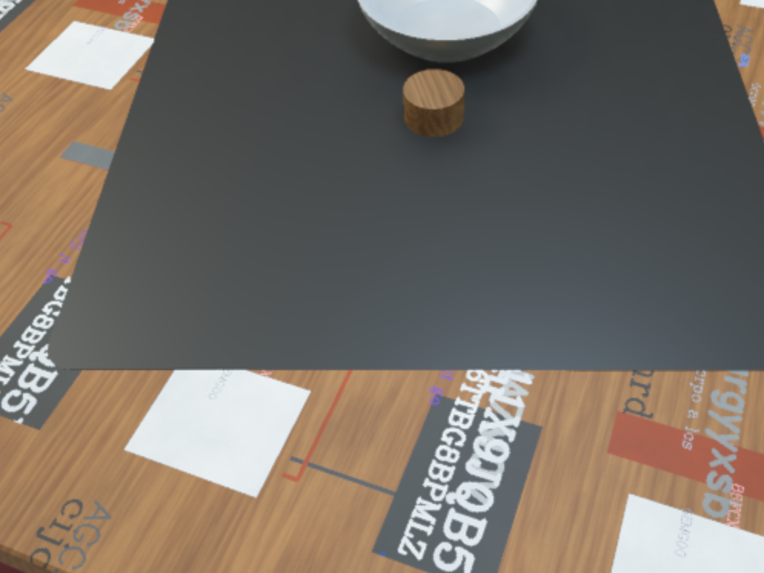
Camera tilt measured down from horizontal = 52°
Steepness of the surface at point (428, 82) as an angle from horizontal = 0°
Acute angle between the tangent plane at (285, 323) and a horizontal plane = 0°
